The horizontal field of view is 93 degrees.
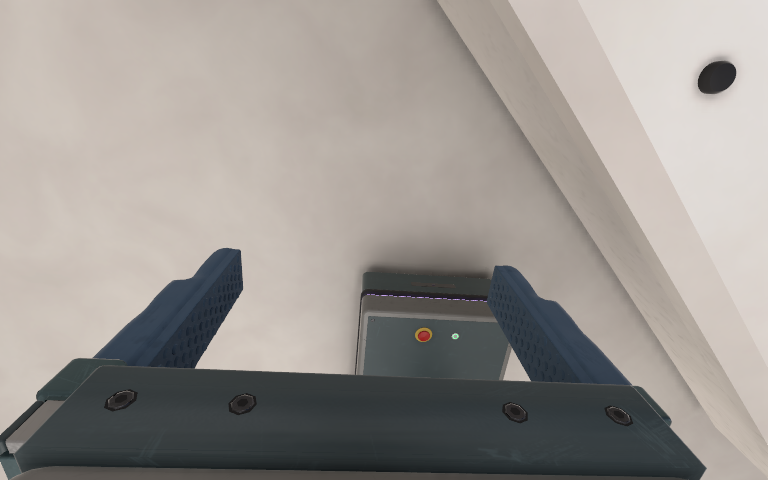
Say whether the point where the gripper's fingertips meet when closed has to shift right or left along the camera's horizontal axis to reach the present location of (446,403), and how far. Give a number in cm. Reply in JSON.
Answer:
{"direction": "right", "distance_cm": 1.8}

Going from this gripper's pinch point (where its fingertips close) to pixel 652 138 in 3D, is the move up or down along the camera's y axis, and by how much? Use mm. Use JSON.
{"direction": "up", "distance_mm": 102}

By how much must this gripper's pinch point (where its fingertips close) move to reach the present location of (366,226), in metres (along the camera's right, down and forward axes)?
(-0.049, -0.060, 0.993)

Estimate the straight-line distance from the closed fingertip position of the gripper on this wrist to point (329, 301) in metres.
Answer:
1.125

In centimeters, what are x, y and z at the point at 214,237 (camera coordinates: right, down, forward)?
(-53.7, -0.8, 114.8)

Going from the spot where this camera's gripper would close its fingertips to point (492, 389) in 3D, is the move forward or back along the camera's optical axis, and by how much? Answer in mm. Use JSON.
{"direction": "back", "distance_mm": 89}

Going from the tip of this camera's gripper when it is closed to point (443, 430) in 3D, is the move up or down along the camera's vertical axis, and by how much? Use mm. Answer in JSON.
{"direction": "down", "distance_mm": 17}

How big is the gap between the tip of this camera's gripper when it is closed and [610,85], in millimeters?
265

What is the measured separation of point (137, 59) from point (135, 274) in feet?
2.141

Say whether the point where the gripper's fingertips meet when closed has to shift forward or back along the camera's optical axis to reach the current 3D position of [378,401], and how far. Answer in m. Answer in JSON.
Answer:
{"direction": "back", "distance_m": 0.095}

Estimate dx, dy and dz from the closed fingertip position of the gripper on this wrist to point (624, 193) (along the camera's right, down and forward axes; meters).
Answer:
(0.221, -0.058, 0.161)

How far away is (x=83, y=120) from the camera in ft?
3.286

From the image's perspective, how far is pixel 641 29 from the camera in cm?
27.5

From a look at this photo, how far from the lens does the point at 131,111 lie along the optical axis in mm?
998

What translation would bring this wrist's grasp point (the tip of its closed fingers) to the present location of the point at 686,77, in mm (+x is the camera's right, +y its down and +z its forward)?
(248, -146, 126)

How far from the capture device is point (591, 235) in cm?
111.3

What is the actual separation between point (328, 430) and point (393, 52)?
1.054 meters

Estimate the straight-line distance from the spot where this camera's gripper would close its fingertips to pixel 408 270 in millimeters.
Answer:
1067

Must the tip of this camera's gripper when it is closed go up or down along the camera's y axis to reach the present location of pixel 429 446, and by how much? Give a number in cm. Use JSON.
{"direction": "down", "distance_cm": 1.8}

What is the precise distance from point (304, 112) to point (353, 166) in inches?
7.95
